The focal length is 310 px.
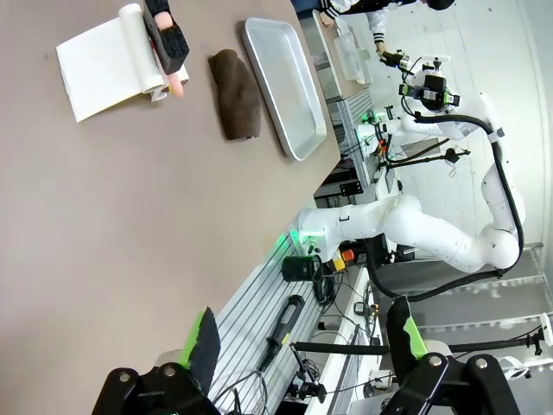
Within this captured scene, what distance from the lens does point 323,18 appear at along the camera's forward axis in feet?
5.959

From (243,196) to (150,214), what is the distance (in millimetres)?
211

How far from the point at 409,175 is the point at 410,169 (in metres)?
0.079

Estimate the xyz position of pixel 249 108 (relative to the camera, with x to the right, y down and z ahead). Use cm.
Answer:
(-4.8, -18.5, 53.9)

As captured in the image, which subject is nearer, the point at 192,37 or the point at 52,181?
the point at 52,181

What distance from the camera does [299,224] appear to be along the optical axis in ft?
3.329

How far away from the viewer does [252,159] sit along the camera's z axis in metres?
0.607

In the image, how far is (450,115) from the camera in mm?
723

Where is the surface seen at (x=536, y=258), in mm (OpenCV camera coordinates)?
(3261, 585, 2943)

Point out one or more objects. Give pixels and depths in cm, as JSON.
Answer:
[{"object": "table", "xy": [86, 215], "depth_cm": 30.7}, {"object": "cloth", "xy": [236, 94], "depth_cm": 53.3}, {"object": "roller", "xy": [142, 47], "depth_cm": 28.6}]

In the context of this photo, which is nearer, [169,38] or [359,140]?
[169,38]

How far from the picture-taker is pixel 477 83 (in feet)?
8.980

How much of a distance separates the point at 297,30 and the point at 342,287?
0.986 metres

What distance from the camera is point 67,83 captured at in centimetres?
28.3

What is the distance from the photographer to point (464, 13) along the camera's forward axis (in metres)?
2.423

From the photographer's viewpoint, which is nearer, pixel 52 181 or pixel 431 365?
pixel 431 365

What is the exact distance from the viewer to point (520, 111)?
2606mm

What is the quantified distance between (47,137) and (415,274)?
12.316ft
